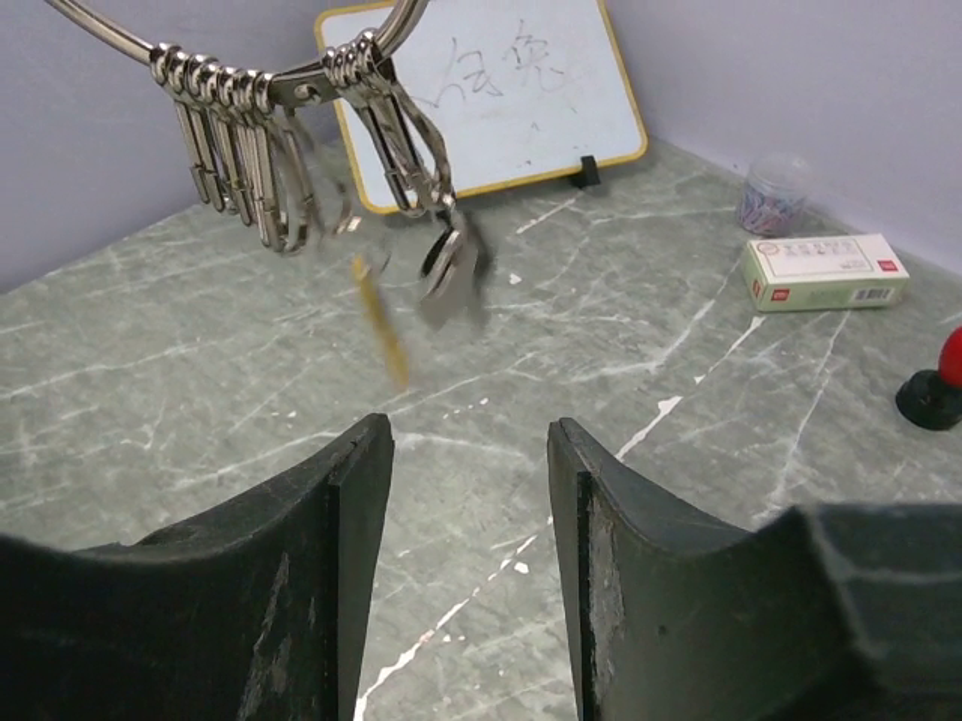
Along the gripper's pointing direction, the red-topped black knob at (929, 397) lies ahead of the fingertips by 15cm.
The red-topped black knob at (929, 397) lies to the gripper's right.
